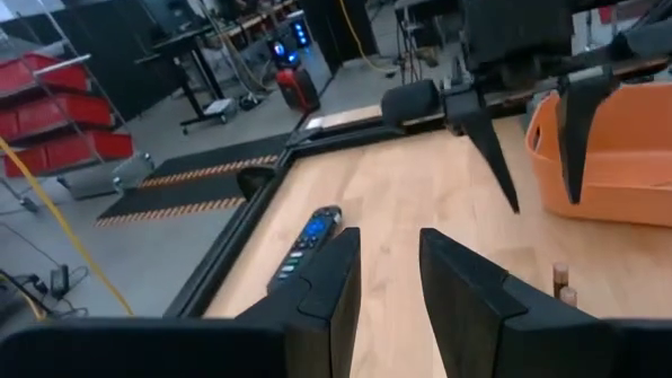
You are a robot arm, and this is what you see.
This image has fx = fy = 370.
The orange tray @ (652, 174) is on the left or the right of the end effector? right
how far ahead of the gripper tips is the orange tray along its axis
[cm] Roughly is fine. 25
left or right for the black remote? left
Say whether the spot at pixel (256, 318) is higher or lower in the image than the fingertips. lower
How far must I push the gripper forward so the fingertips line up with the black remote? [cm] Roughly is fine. 29
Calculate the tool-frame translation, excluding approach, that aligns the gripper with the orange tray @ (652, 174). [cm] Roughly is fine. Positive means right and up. [28, -7]
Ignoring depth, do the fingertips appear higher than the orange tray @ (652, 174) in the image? no
